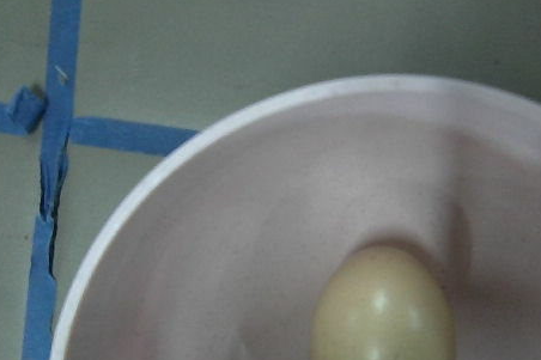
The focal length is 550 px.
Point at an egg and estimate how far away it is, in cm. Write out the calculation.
Position in the image: (383, 346)
Opposite edges: (310, 348), (454, 348)
Size in the image = 454 - 310 = 144 px
True size ≈ 4.1 cm
Distance = focal length * true size / size in the image = 550 * 4.1 / 144 = 15.7 cm
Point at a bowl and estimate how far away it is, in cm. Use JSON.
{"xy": [102, 323], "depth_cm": 12.8}
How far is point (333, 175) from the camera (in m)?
0.157
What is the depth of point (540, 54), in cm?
17.5
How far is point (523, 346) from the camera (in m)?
0.171
